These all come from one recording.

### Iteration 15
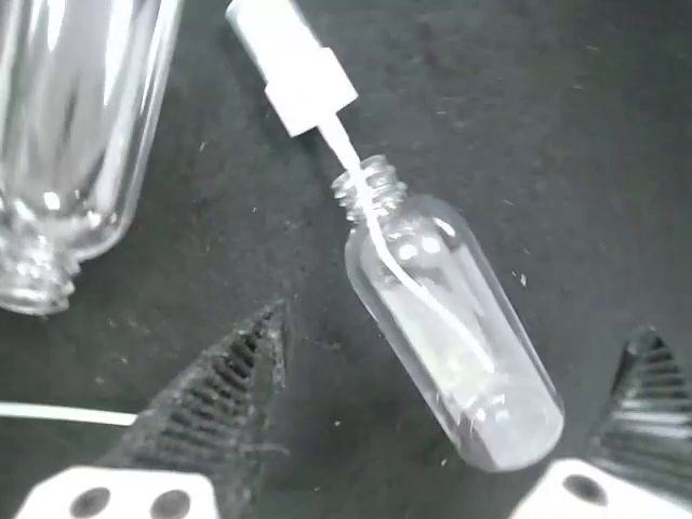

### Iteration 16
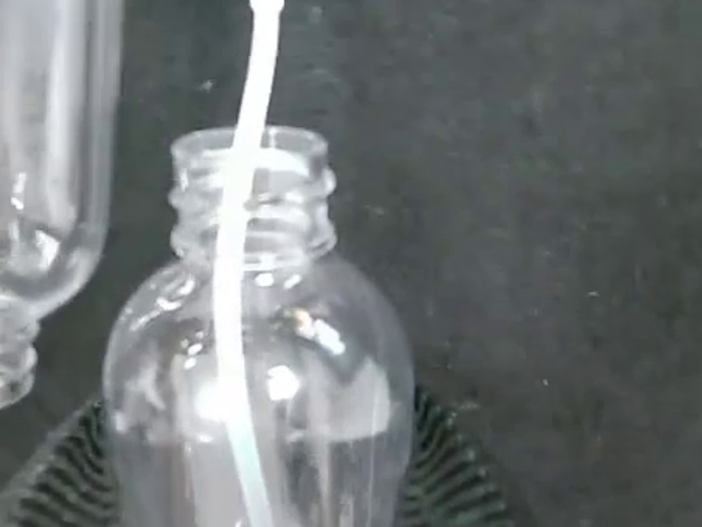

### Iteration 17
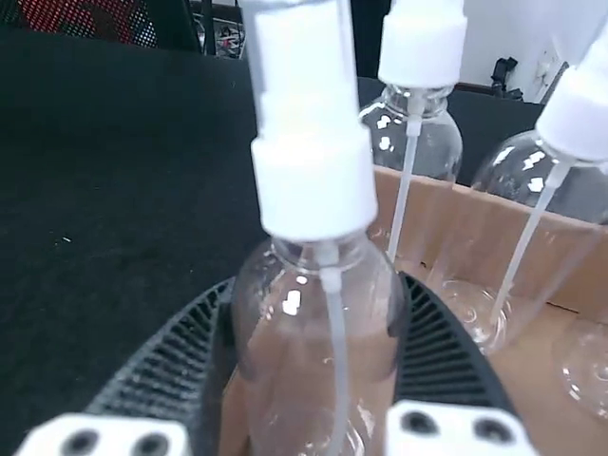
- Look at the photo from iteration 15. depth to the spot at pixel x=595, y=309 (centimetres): 20.9
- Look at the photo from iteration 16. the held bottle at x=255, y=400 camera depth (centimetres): 9.6
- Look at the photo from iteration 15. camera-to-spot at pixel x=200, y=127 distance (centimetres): 15.6
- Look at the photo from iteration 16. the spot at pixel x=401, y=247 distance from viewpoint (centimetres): 14.3
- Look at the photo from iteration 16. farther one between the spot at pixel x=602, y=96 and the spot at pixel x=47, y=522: spot at pixel x=602, y=96
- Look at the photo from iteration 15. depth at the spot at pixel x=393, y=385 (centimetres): 19.1
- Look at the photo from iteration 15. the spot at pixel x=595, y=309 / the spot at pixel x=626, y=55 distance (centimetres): 10.3
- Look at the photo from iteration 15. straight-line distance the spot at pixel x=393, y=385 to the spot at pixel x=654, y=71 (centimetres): 16.3
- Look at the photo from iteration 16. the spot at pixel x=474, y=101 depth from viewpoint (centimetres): 13.7
